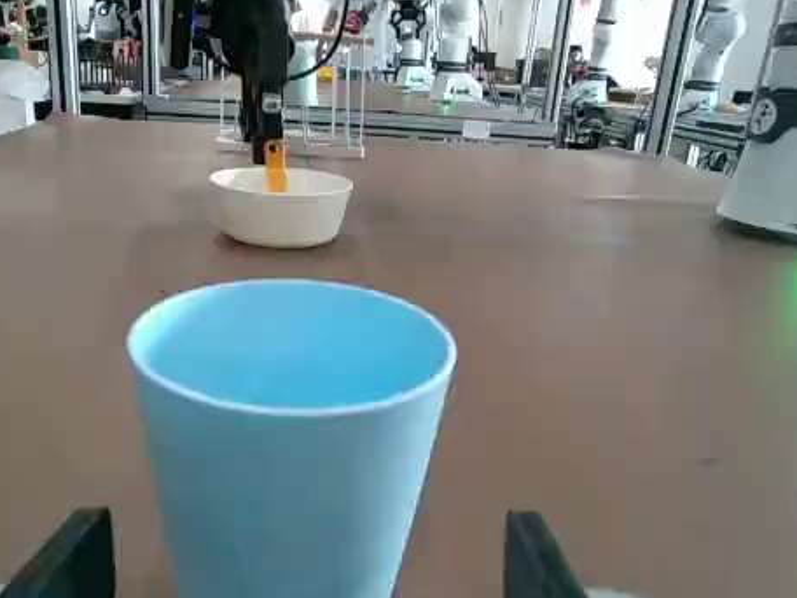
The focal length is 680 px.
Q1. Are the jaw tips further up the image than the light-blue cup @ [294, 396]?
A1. No.

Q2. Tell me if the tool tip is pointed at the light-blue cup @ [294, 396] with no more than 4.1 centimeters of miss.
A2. yes

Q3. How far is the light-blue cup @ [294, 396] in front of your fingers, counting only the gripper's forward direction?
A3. 46 millimeters from the fingertips.

